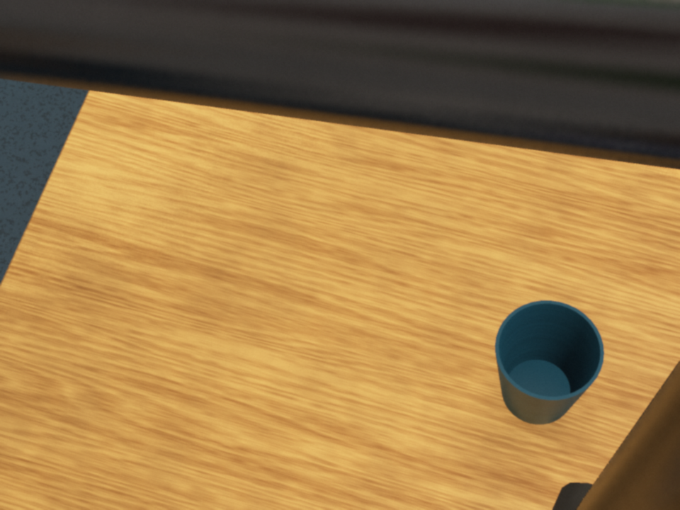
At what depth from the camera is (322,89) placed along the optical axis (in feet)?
1.886

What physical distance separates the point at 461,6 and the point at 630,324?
79.3 centimetres

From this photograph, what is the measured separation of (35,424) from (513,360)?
411 millimetres

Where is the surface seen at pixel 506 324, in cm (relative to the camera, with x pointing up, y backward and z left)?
(-5.6, -120.2, -13.5)

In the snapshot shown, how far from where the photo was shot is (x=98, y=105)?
1.405 meters

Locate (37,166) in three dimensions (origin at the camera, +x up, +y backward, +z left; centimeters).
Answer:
(12.9, -216.5, 44.2)

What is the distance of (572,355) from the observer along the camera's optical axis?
49.02 inches

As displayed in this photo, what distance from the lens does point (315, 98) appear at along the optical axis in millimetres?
581

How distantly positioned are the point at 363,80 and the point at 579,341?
0.703 meters

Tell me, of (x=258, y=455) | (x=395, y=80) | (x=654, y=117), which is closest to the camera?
(x=654, y=117)

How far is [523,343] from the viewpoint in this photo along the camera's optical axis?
1251 mm

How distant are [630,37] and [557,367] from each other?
0.786 m

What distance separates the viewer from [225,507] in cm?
122.4

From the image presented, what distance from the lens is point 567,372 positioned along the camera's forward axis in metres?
1.265

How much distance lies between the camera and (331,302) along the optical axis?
1309 mm

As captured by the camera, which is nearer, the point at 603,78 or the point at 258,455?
the point at 603,78

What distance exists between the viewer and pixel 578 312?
1.203 metres

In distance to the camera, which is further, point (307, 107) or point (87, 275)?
point (87, 275)

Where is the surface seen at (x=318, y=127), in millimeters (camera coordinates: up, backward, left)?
(120, -1392, 20)

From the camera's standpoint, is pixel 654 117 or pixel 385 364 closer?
pixel 654 117

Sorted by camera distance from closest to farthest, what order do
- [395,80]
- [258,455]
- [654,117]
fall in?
[654,117] < [395,80] < [258,455]

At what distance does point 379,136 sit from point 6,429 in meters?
0.432

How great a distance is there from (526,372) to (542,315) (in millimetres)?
72
